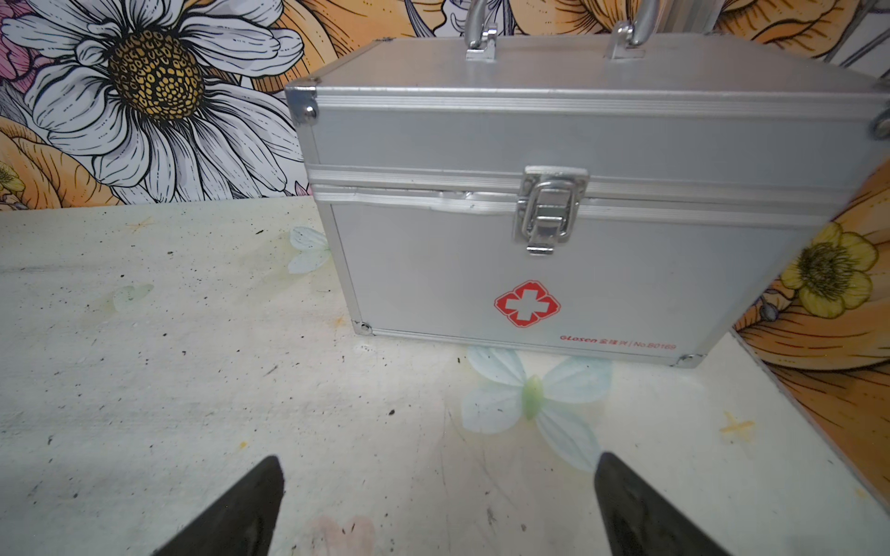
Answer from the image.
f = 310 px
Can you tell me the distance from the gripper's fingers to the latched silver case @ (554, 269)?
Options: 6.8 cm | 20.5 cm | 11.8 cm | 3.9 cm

11.8 cm

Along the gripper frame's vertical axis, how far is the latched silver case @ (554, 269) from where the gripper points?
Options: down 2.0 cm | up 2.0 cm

up 2.0 cm

